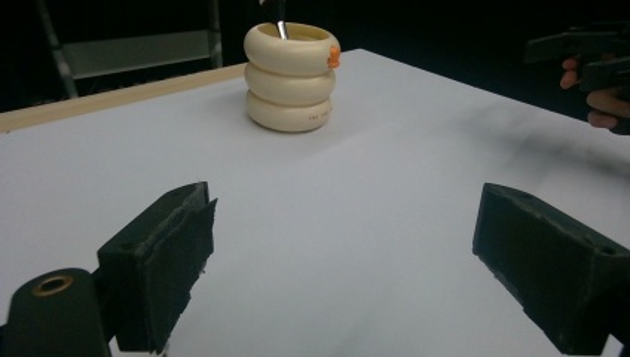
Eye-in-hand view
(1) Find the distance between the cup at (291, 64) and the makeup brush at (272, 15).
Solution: approximately 0.092m
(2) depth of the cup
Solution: approximately 0.316m
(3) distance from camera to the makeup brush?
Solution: approximately 0.366m
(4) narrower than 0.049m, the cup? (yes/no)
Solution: no
